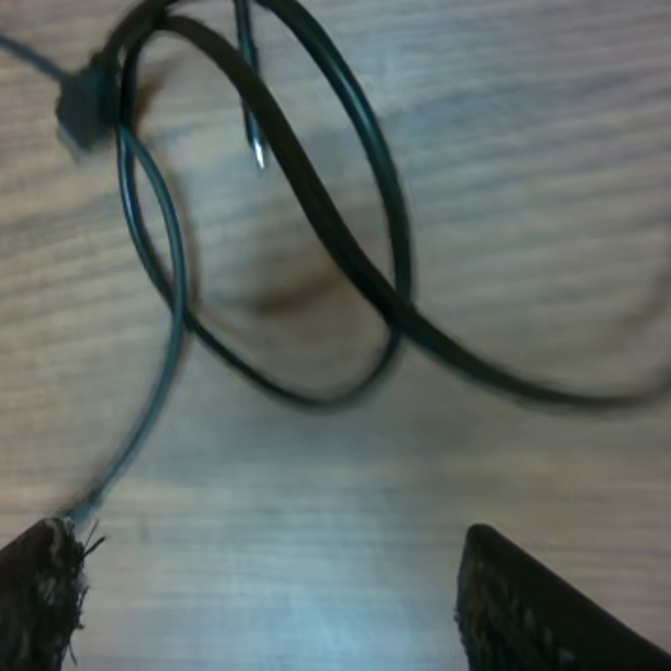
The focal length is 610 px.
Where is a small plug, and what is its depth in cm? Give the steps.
Location: (86, 105)
Endpoints: (59, 130), (114, 86)
Apparent size = sqrt((114 - 59)^2 + (130 - 86)^2) = 70 px
True size ≈ 2.4 cm
Distance from the camera = focal length * true size / apparent size = 610 * 2.4 / 70 = 20.9 cm
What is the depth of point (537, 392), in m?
0.201
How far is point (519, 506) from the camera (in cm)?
20.9
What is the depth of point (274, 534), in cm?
21.9
